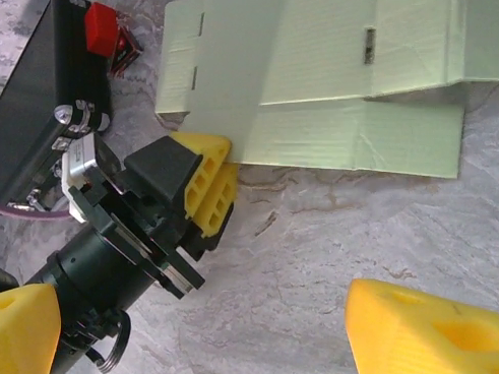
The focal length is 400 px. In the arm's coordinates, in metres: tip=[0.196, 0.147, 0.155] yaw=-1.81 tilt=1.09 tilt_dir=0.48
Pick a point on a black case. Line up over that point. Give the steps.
Black case: at (53, 101)
Going straight down, the gripper lands at: (450, 281)
Offset right in the image ≈ -0.341 m
Offset up in the image ≈ 0.191 m
Image right, in the arm's axes = (cos(yaw), sin(yaw)) = (cos(-1.81), sin(-1.81)) = (-0.237, -0.972)
Image up, in the arm's axes = (-sin(yaw), cos(yaw)) = (0.972, -0.237)
Move = offset right × image right + offset up × image up = -0.341 × (-0.237, -0.972) + 0.191 × (0.972, -0.237) = (0.266, 0.286) m
New position = tip + move = (0.196, 0.147) + (0.266, 0.286) = (0.462, 0.433) m
Length of the move = √(0.266² + 0.286²) = 0.391 m
Lined up before moving (within 0.02 m)? 0.391 ≥ 0.02, so no
